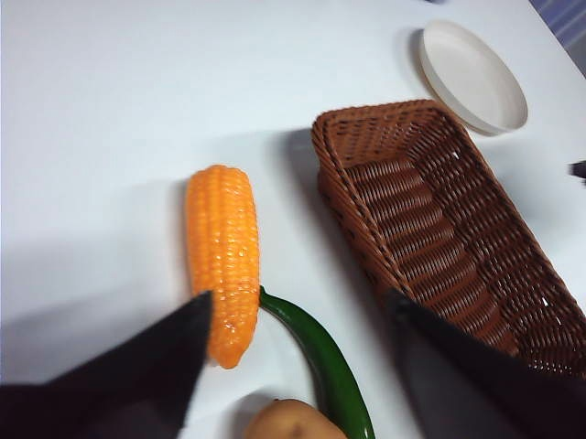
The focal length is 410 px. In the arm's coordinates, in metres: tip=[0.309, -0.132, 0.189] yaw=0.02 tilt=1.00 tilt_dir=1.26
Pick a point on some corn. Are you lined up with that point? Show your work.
Corn: pixel (222, 261)
Going straight down, the gripper lands at: (181, 394)
Error right in the image: about 0.002 m
Error up in the image: about 0.066 m
Image right, in the arm's axes = (cos(yaw), sin(yaw)) = (cos(0.02), sin(0.02)) = (1.000, 0.020)
Image up, in the arm's axes = (-sin(yaw), cos(yaw)) = (-0.020, 1.000)
Move = error right * image right + error up * image up = 0.002 * (1.000, 0.020) + 0.066 * (-0.020, 1.000) = (0.001, 0.066) m
Goal = tip + move = (0.309, -0.132) + (0.001, 0.066) = (0.310, -0.066) m
Length of the move = sqrt(0.001^2 + 0.066^2) = 0.066 m
Lined up (within 0.02 m)? 0.066 >= 0.02, so no
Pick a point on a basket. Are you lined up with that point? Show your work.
Basket: pixel (449, 230)
Going straight down, the gripper lands at: (181, 394)
Error right in the image: about 0.235 m
Error up in the image: about 0.163 m
Image right, in the arm's axes = (cos(yaw), sin(yaw)) = (cos(0.02), sin(0.02)) = (1.000, 0.020)
Image up, in the arm's axes = (-sin(yaw), cos(yaw)) = (-0.020, 1.000)
Move = error right * image right + error up * image up = 0.235 * (1.000, 0.020) + 0.163 * (-0.020, 1.000) = (0.232, 0.168) m
Goal = tip + move = (0.309, -0.132) + (0.232, 0.168) = (0.541, 0.036) m
Length of the move = sqrt(0.232^2 + 0.168^2) = 0.286 m
Lined up (within 0.02 m)? 0.286 >= 0.02, so no
